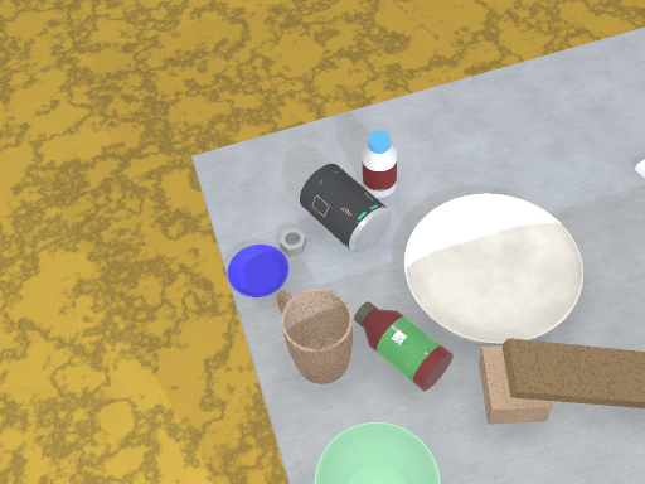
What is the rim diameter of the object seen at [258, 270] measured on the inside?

7.6 cm.

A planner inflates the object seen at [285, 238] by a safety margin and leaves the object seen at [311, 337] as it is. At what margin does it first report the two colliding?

10.2 cm.

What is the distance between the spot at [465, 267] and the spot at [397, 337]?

16.5 cm.

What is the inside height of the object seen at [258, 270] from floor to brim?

1.2 cm.

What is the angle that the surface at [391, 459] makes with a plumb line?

39 deg.

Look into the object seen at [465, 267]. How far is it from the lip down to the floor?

2.5 cm.

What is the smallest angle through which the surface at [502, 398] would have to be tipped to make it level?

0 deg.

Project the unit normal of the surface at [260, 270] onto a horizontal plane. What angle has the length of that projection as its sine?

0 deg.

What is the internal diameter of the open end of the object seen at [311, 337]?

7.4 cm.

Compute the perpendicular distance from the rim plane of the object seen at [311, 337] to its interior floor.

10.1 cm.

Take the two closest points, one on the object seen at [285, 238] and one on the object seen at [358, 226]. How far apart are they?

2.6 cm.

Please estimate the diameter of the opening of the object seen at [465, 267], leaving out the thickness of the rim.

22.0 cm.

